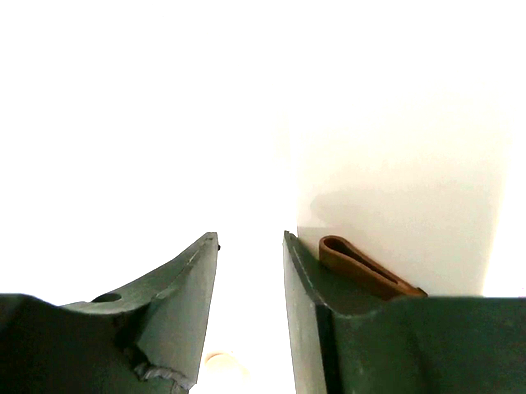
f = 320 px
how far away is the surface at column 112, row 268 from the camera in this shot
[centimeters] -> about 24.9 centimeters
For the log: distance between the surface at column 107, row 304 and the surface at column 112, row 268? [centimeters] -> about 20.5 centimeters
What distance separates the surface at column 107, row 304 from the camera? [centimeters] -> about 6.5 centimeters
